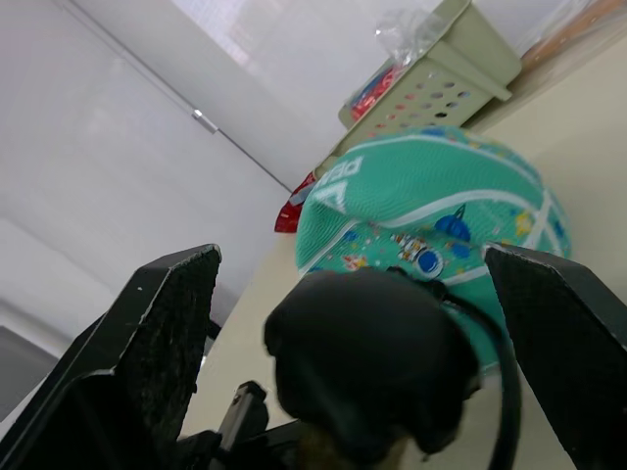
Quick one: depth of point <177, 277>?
It's 7.5 centimetres away.
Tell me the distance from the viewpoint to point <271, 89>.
Its depth is about 91.7 centimetres.
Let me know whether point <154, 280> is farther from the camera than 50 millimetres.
yes
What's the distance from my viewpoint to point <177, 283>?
It's about 7.5 centimetres away.
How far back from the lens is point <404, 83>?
47.6 centimetres.
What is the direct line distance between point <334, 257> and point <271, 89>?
Somewhere around 74.2 centimetres.
